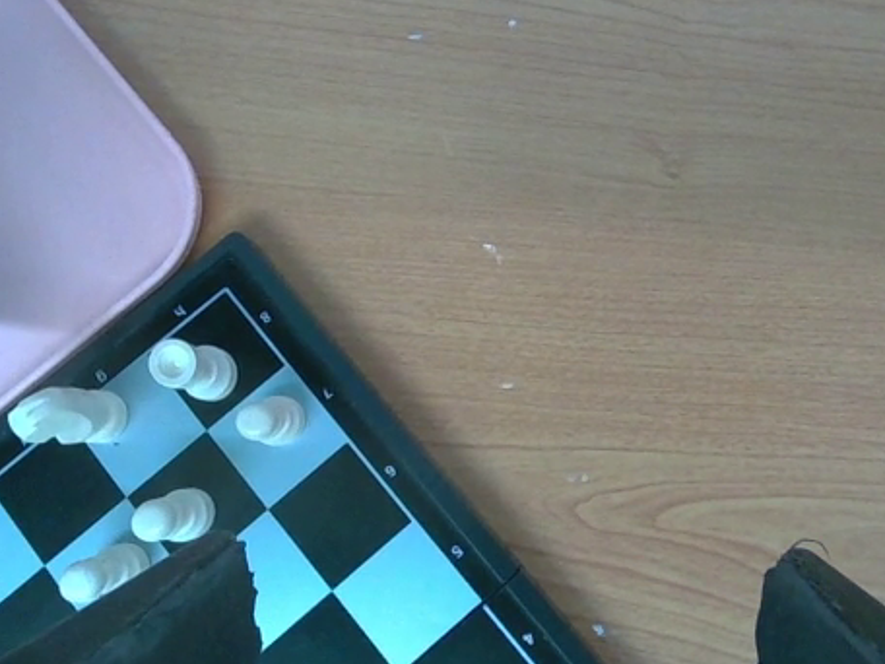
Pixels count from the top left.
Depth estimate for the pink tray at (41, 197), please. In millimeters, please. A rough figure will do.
266 mm
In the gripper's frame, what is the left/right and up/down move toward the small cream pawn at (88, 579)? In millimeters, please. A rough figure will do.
left 124 mm; down 92 mm
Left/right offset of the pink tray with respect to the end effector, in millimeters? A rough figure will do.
left 168 mm
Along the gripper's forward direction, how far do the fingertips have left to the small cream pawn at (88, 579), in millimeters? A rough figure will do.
90 mm
